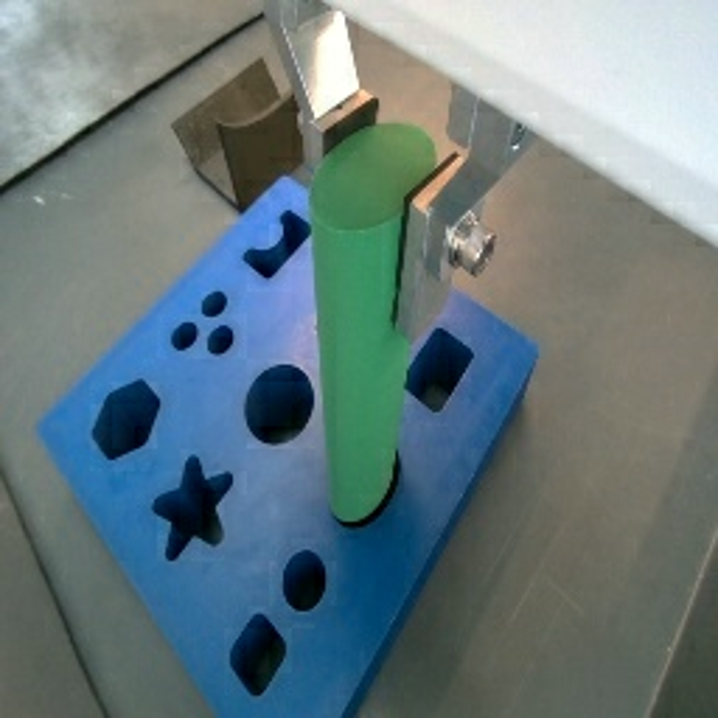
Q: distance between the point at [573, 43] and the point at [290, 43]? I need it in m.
0.079m

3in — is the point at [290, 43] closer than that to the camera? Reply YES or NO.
NO

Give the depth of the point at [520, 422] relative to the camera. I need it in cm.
30.8cm

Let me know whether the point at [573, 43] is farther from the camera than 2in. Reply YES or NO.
YES

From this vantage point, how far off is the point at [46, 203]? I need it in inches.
18.2in

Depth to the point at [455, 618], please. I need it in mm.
256mm

